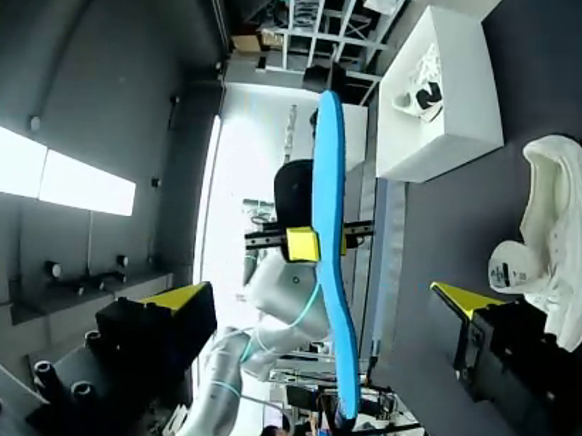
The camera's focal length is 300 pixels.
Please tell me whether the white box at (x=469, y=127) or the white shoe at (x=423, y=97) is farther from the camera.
the white shoe
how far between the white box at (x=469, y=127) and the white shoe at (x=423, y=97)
27.4 cm
